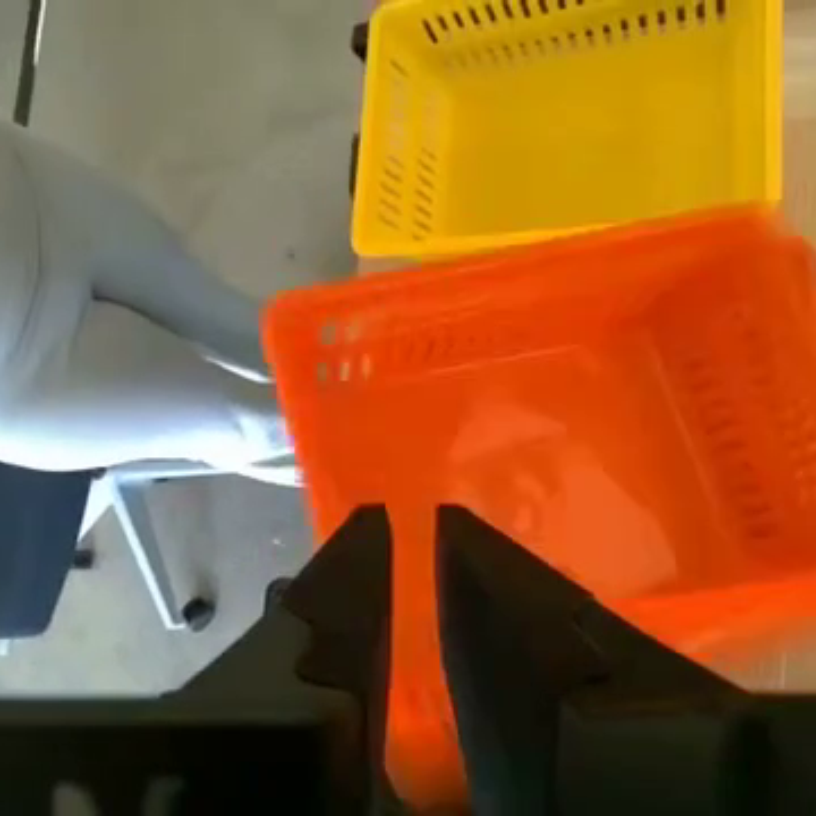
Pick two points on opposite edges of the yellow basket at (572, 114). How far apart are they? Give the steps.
Actual size ≈ 16.0 cm
Opposite edges: (363, 128), (780, 128)
Size in pixels = 780 − 363 = 417 px
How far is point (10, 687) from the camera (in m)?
1.565
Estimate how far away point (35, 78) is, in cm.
201.9
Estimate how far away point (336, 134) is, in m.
1.464
